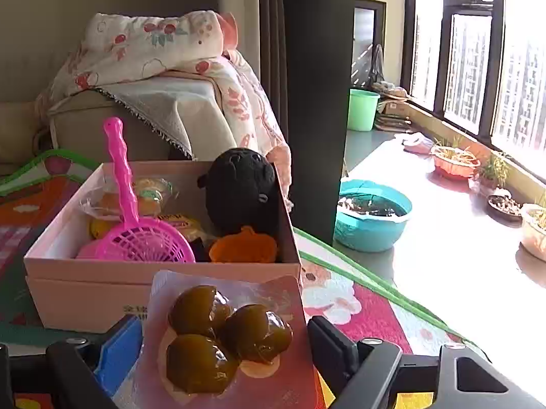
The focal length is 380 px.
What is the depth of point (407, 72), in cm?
317.9
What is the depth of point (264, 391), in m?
0.12
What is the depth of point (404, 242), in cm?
141.7
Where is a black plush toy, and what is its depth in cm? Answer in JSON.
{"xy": [240, 184], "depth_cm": 34.9}
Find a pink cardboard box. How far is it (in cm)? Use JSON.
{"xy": [77, 294], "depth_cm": 25.7}
